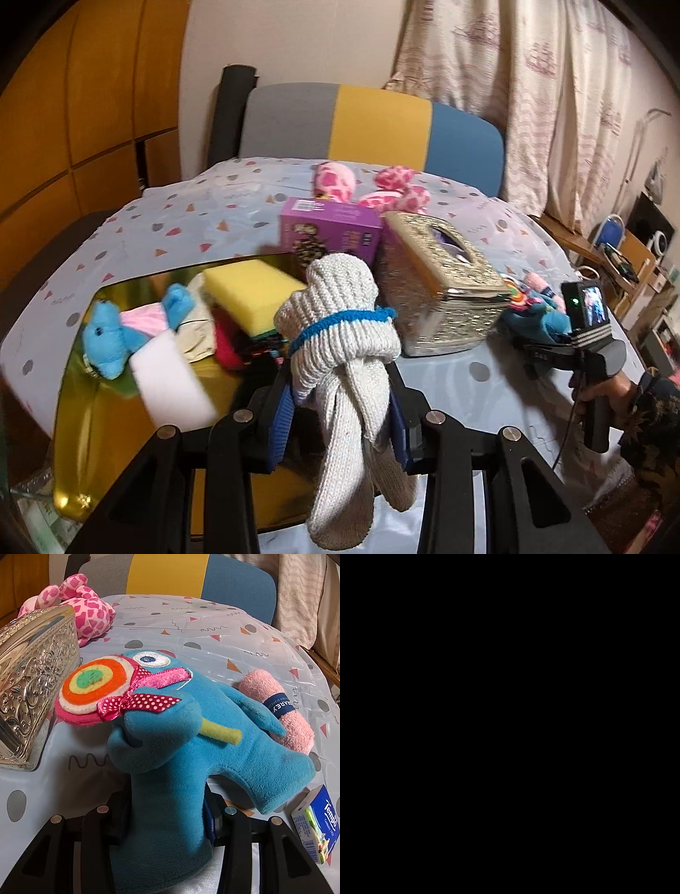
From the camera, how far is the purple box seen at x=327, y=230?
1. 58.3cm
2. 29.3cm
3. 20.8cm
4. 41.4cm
2.
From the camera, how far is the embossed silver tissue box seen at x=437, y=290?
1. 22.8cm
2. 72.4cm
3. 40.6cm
1.
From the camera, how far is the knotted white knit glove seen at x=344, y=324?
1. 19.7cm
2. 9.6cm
2.
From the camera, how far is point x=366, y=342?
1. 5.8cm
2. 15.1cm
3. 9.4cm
3.
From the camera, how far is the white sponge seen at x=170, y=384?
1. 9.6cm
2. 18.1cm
2.
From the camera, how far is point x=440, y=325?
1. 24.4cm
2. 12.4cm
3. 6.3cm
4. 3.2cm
1.
